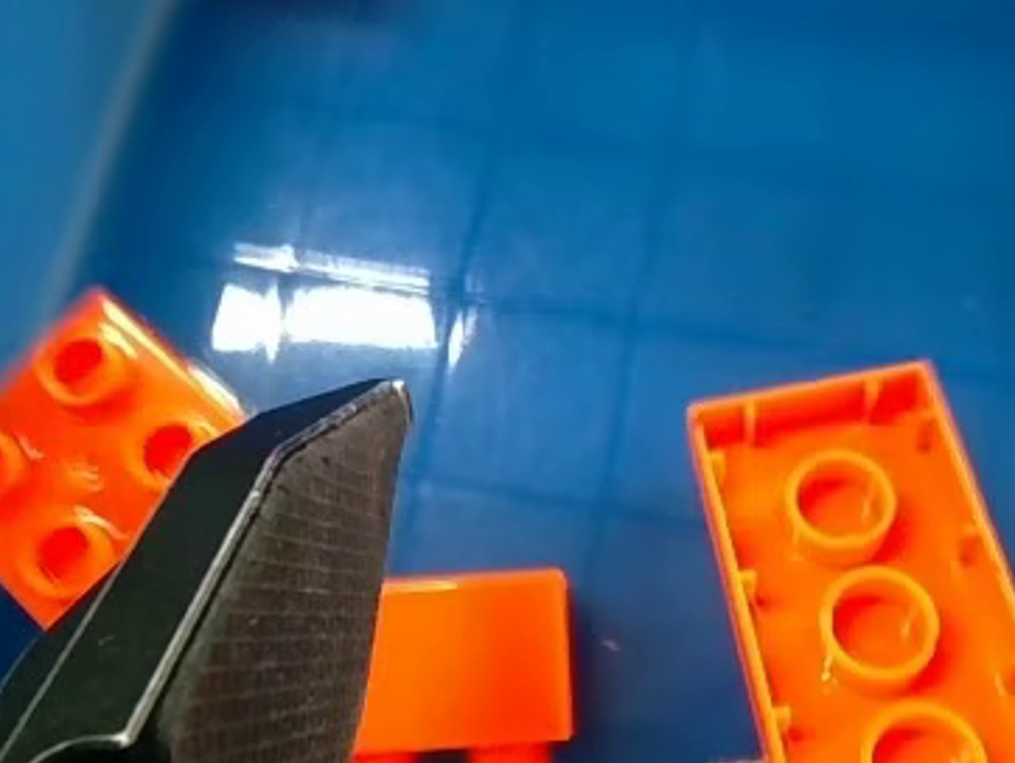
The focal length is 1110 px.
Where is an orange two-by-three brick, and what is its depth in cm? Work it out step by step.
Pixel: (472, 674)
Opposite edges: (449, 578), (459, 746)
Apparent span = sqrt((459 - 449)^2 + (746 - 578)^2) = 168 px
Real span: about 2.0 cm
Depth = focal length * real span / apparent span = 1110 * 2.0 / 168 = 13.2 cm
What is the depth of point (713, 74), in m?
0.185
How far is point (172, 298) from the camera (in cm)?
16.9
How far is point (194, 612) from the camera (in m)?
0.063
